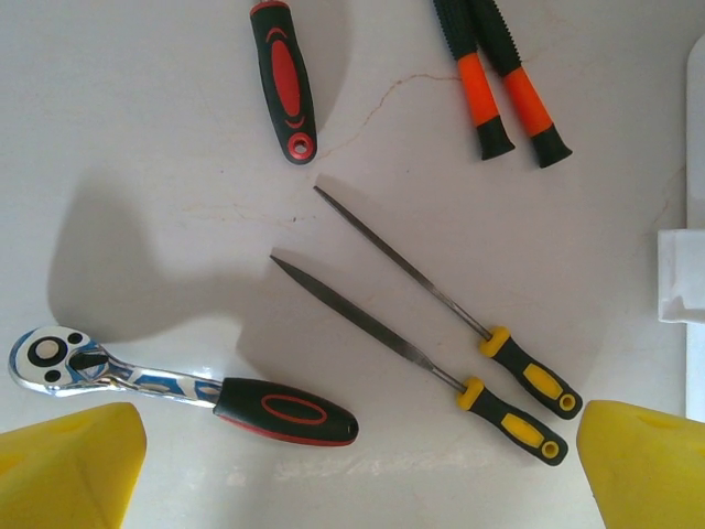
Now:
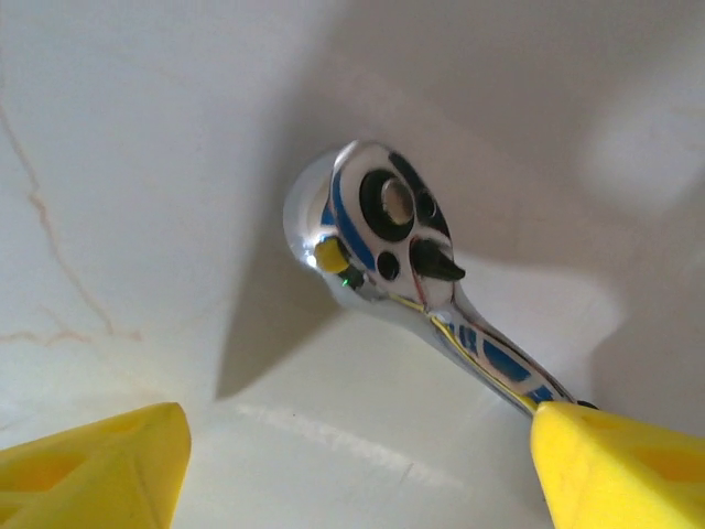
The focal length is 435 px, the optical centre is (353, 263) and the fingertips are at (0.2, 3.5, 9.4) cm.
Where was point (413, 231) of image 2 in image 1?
[69, 353]
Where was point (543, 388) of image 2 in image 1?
[199, 382]
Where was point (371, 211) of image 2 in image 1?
[34, 359]
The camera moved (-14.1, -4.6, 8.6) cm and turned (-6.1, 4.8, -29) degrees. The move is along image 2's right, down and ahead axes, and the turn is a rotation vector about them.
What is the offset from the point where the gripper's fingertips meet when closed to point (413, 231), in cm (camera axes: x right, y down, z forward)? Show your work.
Same point in image 1: (69, 353)
Lens distortion: small
Without the rotation = (69, 353) rotated by (6.1, -4.8, 29) degrees = (18, 145)
Disparity in x = 18 - 413 = -395 px
Pixels from centre = 18 - 353 = -335 px
Depth = (focal length * move right - pixels from centre * move ahead) / disparity = (435 * (-14.1) - (-335) * 8.6) / (-395) = (-6133.5 - (-2881)) / (-395) = -3252.5 / (-395) = 8.2 cm
Right of the camera = (x - centre x) * depth / focal length = (413 - 353) * 8.2 / 435 = 1.1 cm
Down from the camera = (y - centre y) * depth / focal length = (231 - 263) * 8.2 / 435 = -0.6 cm
Offset = (right, down, depth) - fingertips = (1.1, -0.6, 8.2) - (0.2, 3.5, 9.4) = (0.9, -4.1, -1.2) cm
If I closed now, would that point be between the fingertips? no
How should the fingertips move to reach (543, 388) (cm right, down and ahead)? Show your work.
Same point in image 1: (199, 382)
Lens distortion: small
Without the rotation = (199, 382) rotated by (6.1, -4.8, 29) degrees = (132, 239)
Disparity in x = 132 - 543 = -411 px
Pixels from centre = 132 - 353 = -221 px
Depth = (focal length * move right - pixels from centre * move ahead) / disparity = (435 * (-14.1) - (-221) * 8.6) / (-411) = (-6133.5 - (-1900.6)) / (-411) = -4232.9 / (-411) = 10.3 cm
Right of the camera = (x - centre x) * depth / focal length = (543 - 353) * 10.3 / 435 = 4.5 cm
Down from the camera = (y - centre y) * depth / focal length = (388 - 263) * 10.3 / 435 = 3.0 cm
Offset = (right, down, depth) - fingertips = (4.5, 3.0, 10.3) - (0.2, 3.5, 9.4) = (4.3, -0.5, 0.9) cm
If I closed now, would that point be between the fingertips? maybe
